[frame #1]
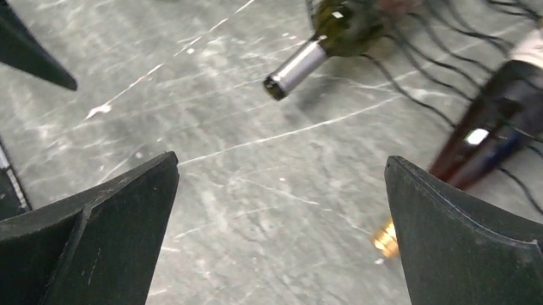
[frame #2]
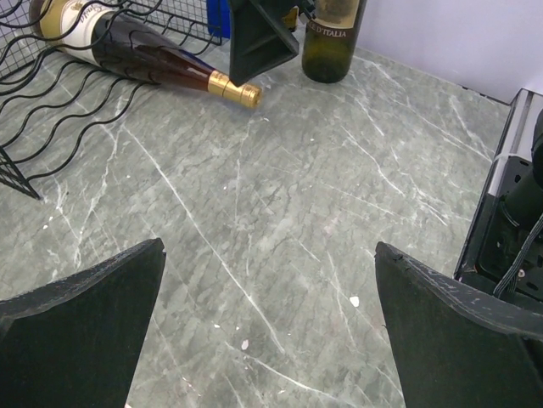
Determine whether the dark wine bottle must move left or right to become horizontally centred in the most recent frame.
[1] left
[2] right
[2] right

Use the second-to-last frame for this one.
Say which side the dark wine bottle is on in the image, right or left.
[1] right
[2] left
[1] right

